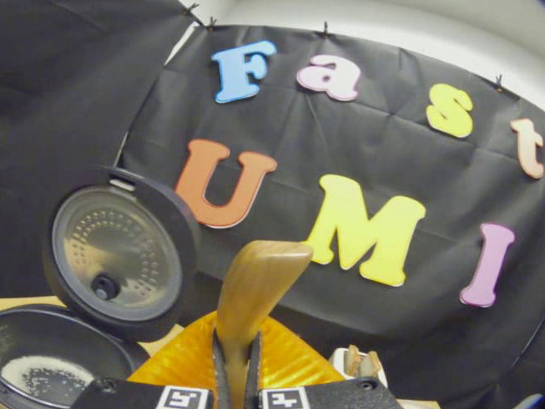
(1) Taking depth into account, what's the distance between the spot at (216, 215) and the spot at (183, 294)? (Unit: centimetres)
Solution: Looks like 56.9 cm.
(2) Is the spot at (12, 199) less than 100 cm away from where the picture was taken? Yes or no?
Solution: Yes
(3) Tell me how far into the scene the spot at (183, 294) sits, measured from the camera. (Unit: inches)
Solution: It's about 9.6 in away.
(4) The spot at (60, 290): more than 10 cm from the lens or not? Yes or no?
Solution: Yes
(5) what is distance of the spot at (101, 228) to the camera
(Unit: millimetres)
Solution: 246 mm.
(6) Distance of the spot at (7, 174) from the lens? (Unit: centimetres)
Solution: Close to 50.5 cm.
